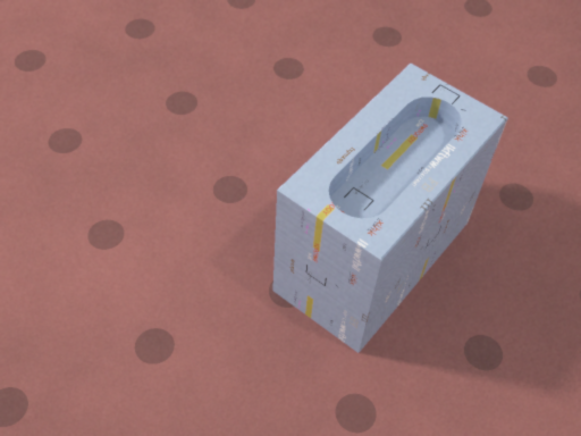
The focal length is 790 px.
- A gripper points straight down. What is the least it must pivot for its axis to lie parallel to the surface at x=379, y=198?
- 90°
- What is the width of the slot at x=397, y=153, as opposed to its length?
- 21 millimetres
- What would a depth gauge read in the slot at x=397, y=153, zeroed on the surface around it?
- 10 millimetres
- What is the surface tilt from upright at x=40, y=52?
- 90°
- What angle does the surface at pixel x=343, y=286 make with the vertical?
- 0°
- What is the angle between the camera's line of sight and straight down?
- 35°
